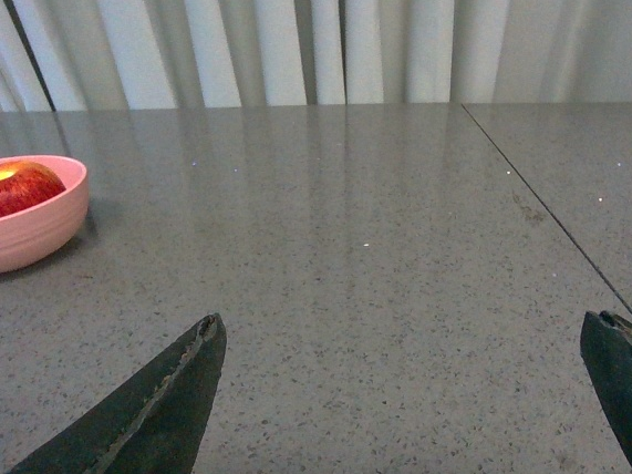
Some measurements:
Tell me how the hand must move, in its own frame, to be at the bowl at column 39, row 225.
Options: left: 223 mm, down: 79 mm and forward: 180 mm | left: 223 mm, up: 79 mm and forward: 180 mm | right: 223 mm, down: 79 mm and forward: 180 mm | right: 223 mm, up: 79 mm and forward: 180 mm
left: 223 mm, down: 79 mm and forward: 180 mm

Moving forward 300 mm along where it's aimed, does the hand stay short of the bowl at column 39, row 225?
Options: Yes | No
No

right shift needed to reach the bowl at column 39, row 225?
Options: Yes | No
No

